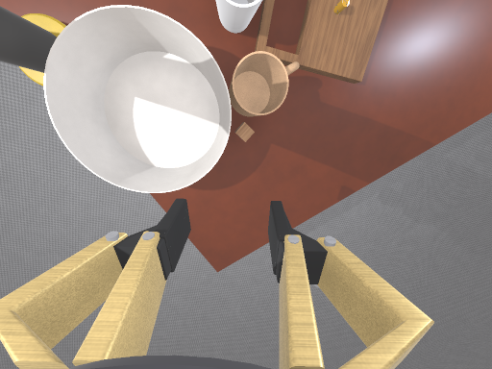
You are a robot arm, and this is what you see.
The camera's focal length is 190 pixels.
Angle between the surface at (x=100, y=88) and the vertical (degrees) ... 12
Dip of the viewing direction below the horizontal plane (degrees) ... 70
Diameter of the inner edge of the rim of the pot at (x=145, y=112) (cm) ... 21
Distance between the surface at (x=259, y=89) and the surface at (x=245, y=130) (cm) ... 7
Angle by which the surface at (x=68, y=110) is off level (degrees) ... 82
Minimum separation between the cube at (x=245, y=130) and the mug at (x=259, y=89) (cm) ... 1
